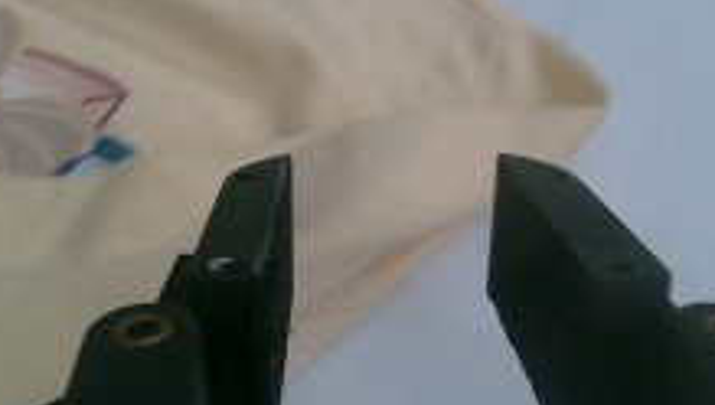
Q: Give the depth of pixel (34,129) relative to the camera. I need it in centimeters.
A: Estimated at 20.9 centimeters.
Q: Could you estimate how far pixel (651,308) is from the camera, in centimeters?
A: Maybe 7.5 centimeters.
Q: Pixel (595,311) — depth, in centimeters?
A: It's roughly 7.5 centimeters from the lens.
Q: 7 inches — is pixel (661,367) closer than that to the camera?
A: Yes.
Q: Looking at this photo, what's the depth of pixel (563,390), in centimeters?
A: Approximately 8.2 centimeters.
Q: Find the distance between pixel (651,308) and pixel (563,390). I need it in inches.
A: About 0.6 inches.
